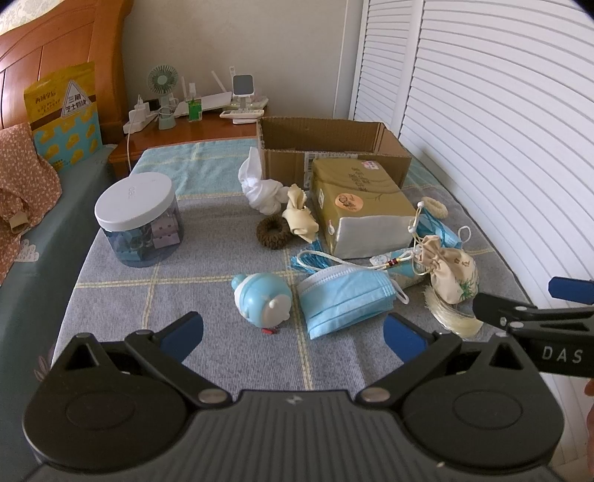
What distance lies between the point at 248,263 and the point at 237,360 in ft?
0.366

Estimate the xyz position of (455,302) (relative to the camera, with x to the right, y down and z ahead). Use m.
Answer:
(0.158, 0.052, 0.235)

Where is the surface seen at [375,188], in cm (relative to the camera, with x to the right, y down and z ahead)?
(9.3, -6.8, 30.0)

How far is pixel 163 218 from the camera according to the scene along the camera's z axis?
0.269m

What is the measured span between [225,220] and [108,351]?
27.7 centimetres

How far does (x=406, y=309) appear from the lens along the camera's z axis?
0.255 metres

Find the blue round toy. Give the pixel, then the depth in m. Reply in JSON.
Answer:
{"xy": [264, 300], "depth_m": 0.209}

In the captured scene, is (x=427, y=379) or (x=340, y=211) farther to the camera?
(x=340, y=211)

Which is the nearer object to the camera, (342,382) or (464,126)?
(342,382)

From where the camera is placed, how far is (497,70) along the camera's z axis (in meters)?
0.264

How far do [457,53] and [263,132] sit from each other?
391mm

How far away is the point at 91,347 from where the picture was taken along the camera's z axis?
0.226 feet

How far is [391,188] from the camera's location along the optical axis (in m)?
0.305

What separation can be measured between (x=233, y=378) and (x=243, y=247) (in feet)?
0.498

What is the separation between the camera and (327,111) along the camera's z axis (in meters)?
1.017

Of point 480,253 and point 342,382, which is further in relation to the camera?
point 480,253

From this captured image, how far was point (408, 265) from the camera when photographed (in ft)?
0.902

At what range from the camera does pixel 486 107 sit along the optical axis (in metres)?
0.314
